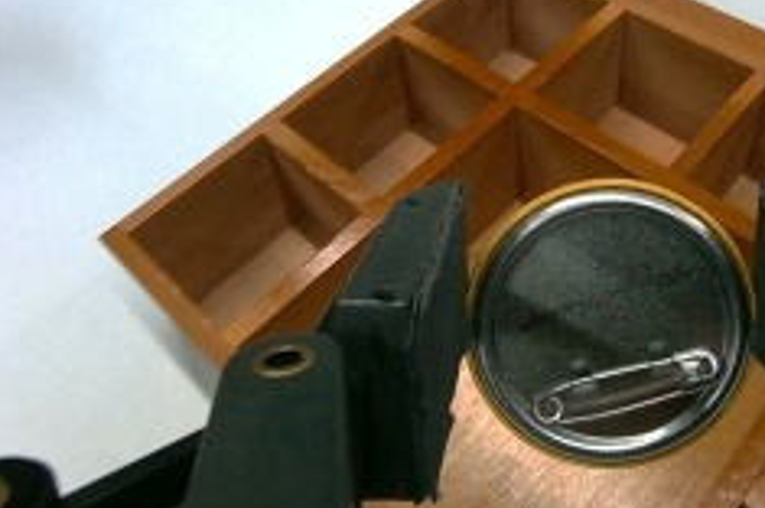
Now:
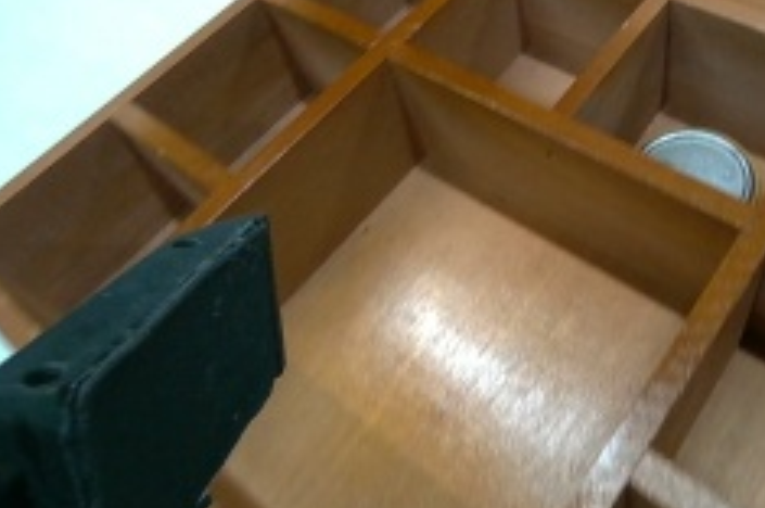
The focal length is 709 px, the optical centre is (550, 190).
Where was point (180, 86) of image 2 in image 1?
[320, 109]
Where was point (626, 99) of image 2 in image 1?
[724, 162]
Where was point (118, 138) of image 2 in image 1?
[266, 152]
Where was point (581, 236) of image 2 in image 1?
hidden
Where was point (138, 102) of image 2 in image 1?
[287, 122]
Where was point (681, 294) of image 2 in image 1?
out of view
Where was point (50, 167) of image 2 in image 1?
[209, 174]
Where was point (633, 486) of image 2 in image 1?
out of view
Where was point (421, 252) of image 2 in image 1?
hidden
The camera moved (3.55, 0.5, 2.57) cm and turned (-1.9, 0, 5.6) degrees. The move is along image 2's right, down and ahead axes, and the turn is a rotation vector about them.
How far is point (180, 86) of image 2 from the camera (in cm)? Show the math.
Match in image 1: (320, 109)
Lens distortion: small
Without the rotation = (320, 109) rotated by (1.9, 0, -5.6) degrees = (311, 108)
Shift in x = 311 - 180 = 131 px
Pixels from centre = 311 - 550 = -239 px
Depth = (focal length * move right - pixels from centre * move ahead) / shift = (709 * 3.55 - (-239) * 2.57) / 131 = (2516.95 - (-614.23)) / 131 = 3131.18 / 131 = 23.9 cm
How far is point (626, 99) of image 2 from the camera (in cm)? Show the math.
Match in image 1: (724, 162)
Lens distortion: small
Without the rotation = (724, 162) rotated by (1.9, 0, -5.6) degrees = (720, 122)
Shift in x = 720 - 626 = 94 px
Pixels from centre = 720 - 550 = 170 px
Depth = (focal length * move right - pixels from centre * move ahead) / shift = (709 * 3.55 - 170 * 2.57) / 94 = (2516.95 - 436.9) / 94 = 2080.05 / 94 = 22.1 cm
